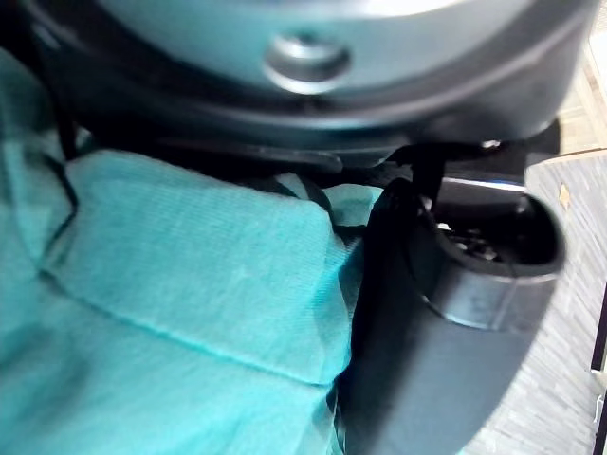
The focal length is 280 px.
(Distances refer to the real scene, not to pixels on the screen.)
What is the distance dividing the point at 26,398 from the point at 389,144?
0.241 feet

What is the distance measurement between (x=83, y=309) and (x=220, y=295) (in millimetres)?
22

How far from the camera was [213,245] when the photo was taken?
0.180 ft

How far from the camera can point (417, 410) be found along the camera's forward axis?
63 millimetres

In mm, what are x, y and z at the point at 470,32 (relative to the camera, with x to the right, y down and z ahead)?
(19, -26, 35)

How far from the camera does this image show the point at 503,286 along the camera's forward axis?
1.88 inches

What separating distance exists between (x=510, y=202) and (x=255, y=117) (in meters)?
0.05

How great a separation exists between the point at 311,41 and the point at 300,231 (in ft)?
0.11

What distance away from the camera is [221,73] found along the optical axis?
43mm

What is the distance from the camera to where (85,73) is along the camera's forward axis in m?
0.04

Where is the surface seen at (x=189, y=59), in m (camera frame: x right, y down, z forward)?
(-0.018, -0.027, 0.041)

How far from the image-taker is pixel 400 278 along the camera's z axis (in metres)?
0.06

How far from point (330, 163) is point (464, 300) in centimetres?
3.8

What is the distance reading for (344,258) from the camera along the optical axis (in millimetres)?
65

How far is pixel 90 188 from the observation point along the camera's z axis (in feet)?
0.16

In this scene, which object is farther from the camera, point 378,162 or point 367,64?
point 378,162

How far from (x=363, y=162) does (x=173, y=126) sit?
0.125ft

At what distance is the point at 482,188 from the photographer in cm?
5.2

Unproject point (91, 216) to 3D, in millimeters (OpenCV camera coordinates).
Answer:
(-39, -5, 49)
